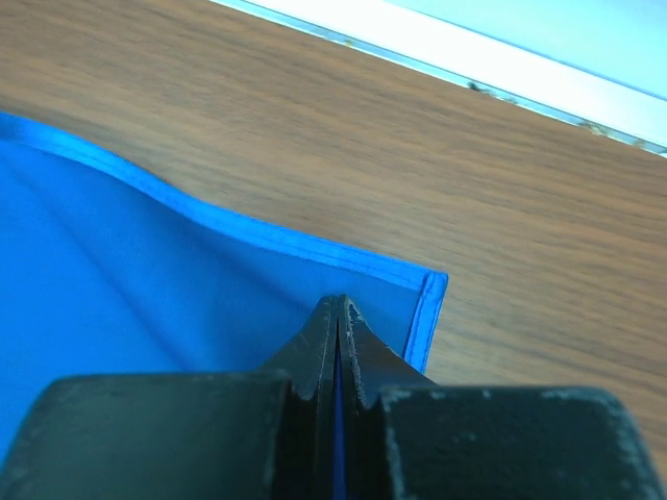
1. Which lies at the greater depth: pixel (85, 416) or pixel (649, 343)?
pixel (649, 343)
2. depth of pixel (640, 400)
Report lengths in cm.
16.4 cm
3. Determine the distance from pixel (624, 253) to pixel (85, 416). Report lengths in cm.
19.3 cm
